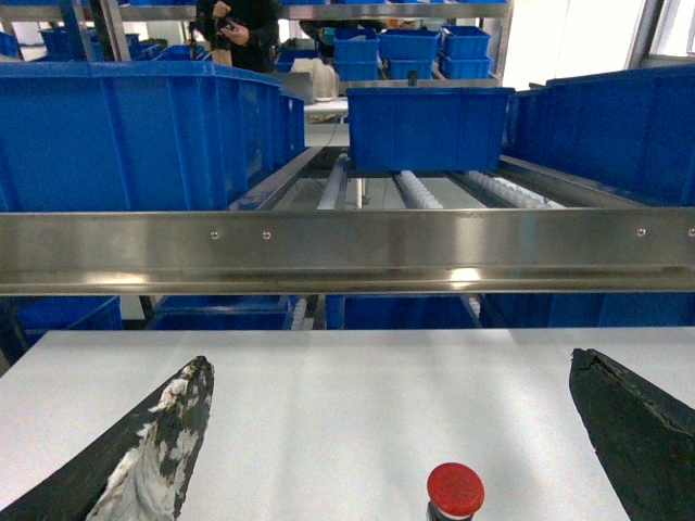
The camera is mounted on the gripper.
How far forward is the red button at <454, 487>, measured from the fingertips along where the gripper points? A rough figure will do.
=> 10 cm
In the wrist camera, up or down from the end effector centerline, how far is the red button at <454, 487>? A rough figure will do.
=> down 20 cm
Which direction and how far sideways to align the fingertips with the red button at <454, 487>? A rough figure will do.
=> right 6 cm
